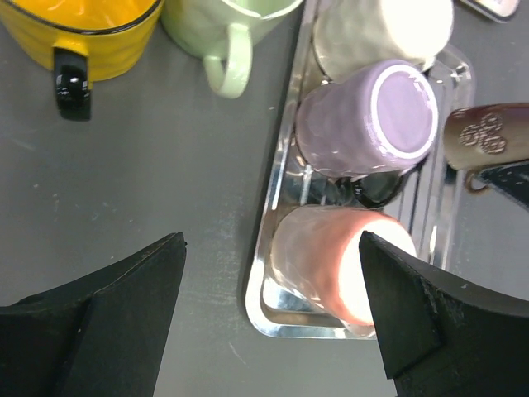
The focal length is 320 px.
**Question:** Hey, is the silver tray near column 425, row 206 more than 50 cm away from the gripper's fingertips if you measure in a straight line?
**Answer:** No.

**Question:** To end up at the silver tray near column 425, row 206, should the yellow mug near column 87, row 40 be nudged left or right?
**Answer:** right

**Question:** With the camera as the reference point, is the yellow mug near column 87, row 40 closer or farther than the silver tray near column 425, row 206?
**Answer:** closer

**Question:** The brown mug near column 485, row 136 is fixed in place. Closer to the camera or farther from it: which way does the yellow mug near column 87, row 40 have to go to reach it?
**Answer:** farther

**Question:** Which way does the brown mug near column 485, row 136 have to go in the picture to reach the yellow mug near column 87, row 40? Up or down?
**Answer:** up

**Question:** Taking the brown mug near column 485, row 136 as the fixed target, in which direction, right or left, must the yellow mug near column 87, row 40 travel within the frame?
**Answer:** right

